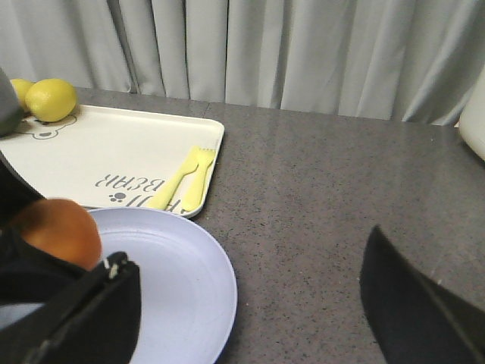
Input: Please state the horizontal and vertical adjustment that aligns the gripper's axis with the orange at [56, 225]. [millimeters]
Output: left 116 mm / down 40 mm
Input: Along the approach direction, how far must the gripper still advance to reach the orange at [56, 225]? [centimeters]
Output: about 10.5 cm
